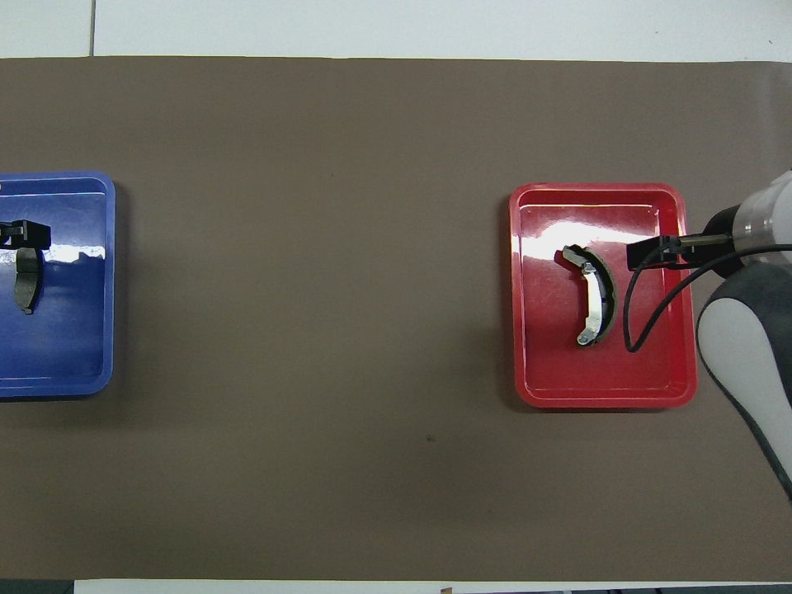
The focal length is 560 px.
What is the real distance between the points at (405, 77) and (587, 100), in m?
0.289
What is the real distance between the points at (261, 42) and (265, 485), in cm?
68.9
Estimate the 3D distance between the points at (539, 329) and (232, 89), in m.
0.603
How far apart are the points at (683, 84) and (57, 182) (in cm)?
98.5
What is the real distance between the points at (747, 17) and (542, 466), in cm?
79.7
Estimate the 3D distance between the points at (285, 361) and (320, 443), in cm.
13.2
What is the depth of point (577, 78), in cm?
89.5
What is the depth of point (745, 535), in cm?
81.3
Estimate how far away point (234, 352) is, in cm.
84.9
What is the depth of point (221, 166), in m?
0.883
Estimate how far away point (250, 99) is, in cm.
89.2
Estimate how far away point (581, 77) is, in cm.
89.5
